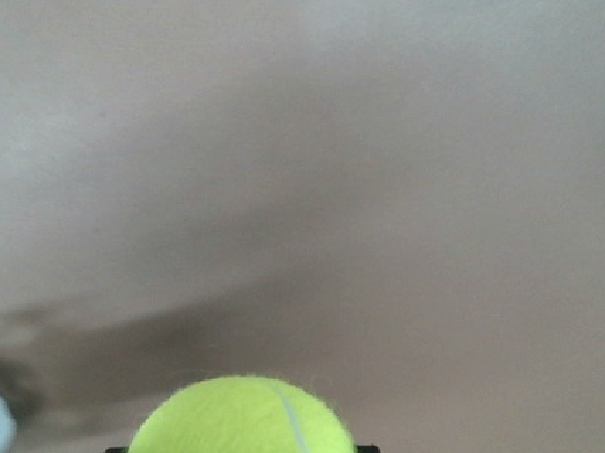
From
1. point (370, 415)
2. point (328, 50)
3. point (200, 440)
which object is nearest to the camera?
point (200, 440)

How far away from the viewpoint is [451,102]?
1.205ft

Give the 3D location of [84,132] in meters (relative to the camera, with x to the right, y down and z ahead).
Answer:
(-0.162, -0.070, 0.405)

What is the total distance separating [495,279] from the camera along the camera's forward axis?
406mm

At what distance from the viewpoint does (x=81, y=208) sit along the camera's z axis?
16.83 inches

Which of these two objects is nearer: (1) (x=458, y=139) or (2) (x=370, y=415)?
(1) (x=458, y=139)

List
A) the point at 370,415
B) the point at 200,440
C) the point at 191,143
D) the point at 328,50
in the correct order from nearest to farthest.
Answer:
the point at 200,440
the point at 328,50
the point at 191,143
the point at 370,415

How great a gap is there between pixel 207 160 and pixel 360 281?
14.6 centimetres

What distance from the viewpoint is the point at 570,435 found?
1.459 ft

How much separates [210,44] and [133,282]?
19.8cm

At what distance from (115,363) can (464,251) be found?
31.2 cm

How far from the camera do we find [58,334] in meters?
0.473

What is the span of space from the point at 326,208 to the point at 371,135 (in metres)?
0.061

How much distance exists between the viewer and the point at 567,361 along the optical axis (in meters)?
0.422

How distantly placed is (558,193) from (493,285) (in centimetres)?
7.9

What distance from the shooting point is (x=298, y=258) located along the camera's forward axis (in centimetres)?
41.9

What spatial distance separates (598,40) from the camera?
1.132ft

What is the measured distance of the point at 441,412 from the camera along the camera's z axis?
452mm

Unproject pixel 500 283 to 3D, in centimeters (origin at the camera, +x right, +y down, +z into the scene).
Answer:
(14.5, 4.3, 40.7)

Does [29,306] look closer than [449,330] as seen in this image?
No

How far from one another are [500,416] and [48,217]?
15.87 inches

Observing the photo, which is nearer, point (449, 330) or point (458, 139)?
point (458, 139)

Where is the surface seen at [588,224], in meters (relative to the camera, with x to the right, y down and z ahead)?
(0.196, -0.001, 0.383)
